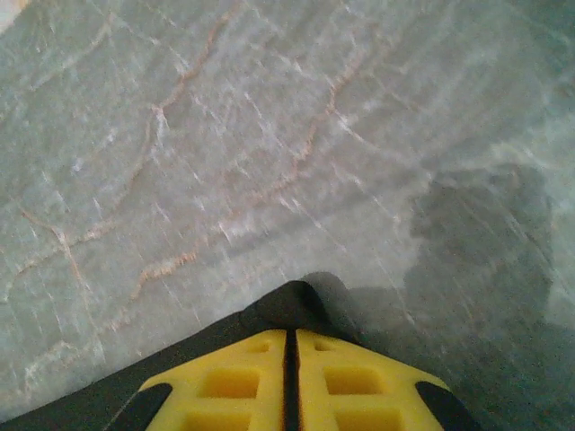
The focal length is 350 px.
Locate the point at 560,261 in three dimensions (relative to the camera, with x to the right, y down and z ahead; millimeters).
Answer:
(55, 10, 71)

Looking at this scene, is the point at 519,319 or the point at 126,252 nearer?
the point at 519,319

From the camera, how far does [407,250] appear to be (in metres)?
0.08

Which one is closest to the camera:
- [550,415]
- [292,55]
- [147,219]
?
[550,415]

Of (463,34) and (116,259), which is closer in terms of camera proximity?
(463,34)

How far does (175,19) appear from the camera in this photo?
0.382ft

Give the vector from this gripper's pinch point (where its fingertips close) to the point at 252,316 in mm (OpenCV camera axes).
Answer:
(-11, -6, 6)

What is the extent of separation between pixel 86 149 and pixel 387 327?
0.412 feet

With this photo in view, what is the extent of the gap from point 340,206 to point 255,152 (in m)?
0.03

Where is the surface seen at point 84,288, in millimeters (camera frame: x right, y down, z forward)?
(-80, 29, 135)

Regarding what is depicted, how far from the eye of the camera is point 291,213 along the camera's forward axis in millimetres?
97

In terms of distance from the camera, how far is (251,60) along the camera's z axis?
0.339 ft

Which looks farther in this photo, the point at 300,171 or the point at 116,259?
the point at 116,259

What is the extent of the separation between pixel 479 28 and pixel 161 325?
123 mm

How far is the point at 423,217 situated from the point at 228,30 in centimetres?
8.0

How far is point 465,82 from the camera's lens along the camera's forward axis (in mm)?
79

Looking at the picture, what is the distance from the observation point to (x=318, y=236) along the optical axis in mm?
94

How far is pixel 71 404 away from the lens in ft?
0.45

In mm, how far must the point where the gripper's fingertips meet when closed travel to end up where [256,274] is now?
22

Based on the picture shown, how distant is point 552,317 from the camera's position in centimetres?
7.1

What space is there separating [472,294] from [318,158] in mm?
49

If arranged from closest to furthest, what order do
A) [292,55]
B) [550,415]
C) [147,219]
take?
1. [550,415]
2. [292,55]
3. [147,219]

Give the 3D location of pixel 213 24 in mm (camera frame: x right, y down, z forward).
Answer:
(-24, -59, 109)

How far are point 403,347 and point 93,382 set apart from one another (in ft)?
0.38

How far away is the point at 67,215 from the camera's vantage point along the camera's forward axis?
139mm

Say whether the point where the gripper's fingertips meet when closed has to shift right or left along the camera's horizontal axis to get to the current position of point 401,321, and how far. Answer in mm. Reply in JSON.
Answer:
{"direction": "right", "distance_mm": 26}

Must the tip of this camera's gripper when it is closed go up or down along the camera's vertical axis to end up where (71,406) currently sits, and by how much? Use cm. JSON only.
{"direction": "down", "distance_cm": 4.0}
